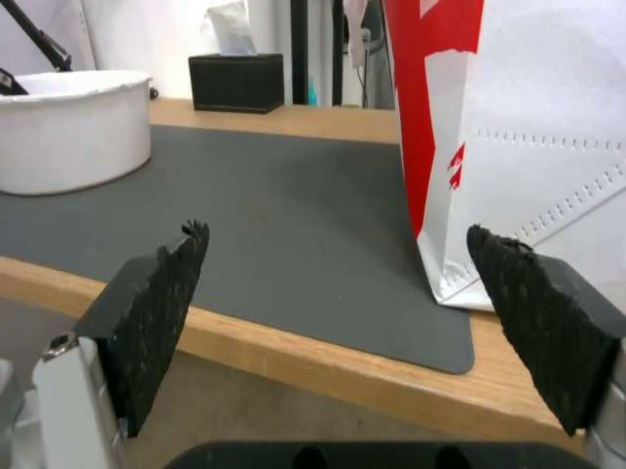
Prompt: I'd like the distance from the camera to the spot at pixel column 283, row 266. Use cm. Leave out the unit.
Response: 28.1

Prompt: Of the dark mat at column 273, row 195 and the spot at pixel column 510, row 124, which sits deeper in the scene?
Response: dark mat at column 273, row 195

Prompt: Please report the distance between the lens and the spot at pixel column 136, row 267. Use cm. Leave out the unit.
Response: 9.2

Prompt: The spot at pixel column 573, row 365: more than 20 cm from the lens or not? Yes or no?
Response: no

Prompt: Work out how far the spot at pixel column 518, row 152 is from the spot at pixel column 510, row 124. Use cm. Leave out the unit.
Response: 1.4

